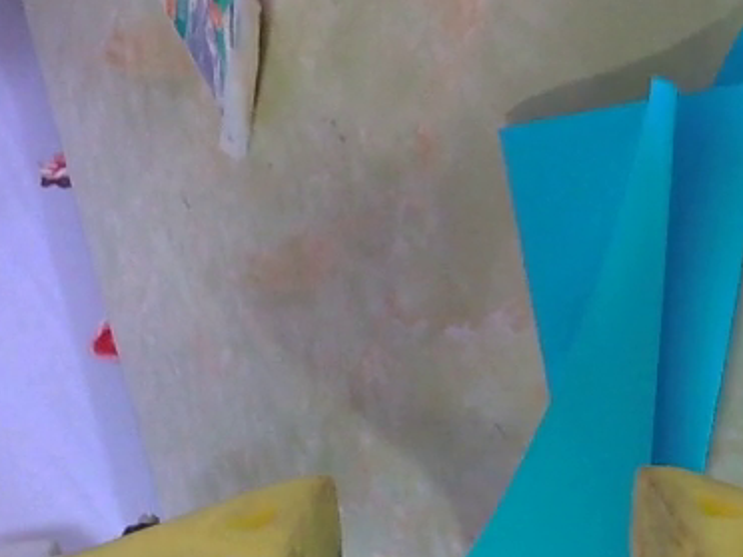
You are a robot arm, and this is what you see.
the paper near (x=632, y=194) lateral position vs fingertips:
30 millimeters right
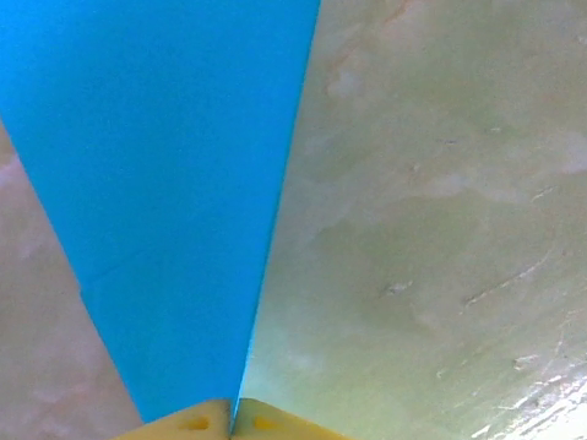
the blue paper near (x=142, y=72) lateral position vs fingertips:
23 millimeters left
